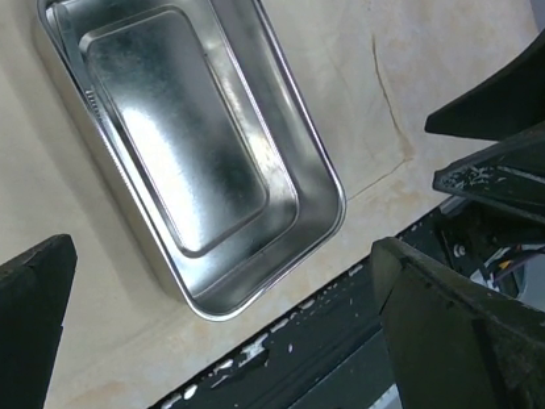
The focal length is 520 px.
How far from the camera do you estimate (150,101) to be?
35.5 centimetres

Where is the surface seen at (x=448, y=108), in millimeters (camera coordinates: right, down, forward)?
(122, -68, 372)

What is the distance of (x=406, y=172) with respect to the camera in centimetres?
52.9

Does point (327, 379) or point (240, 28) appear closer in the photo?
point (240, 28)

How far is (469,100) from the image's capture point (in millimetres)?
365

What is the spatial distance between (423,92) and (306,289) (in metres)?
0.261

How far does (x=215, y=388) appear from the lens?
1.242 ft

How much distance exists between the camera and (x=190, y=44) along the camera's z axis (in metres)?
0.379

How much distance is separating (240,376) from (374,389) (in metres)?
0.146

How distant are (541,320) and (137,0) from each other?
0.339m

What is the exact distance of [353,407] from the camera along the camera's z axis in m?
0.458

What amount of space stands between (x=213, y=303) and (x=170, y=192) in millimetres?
83

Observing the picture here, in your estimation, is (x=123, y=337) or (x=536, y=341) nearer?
(x=536, y=341)

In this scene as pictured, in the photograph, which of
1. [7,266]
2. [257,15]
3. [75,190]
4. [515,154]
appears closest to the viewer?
[7,266]

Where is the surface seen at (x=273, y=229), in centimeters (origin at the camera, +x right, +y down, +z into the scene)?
(0.0, 2.0, 41.5)

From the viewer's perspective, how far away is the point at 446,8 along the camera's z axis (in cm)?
60.0

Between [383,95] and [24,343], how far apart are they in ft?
1.492

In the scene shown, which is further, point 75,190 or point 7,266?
point 75,190

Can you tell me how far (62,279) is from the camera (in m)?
0.136

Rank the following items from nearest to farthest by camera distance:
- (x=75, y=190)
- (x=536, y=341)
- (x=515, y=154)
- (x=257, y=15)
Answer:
(x=536, y=341) → (x=515, y=154) → (x=75, y=190) → (x=257, y=15)

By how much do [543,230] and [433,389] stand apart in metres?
0.493

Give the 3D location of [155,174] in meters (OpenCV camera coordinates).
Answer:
(-0.082, -0.021, 0.355)

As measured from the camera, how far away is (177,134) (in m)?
0.367
